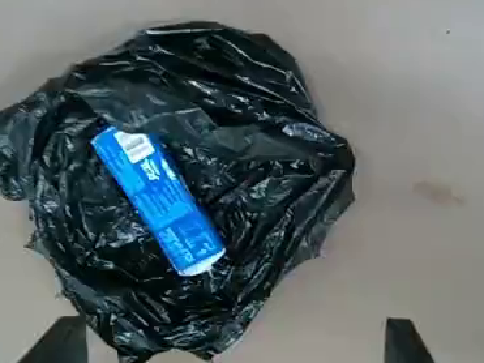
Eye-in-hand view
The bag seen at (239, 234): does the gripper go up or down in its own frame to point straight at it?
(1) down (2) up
1

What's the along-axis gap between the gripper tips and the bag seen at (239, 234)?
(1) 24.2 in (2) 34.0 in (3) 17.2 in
3

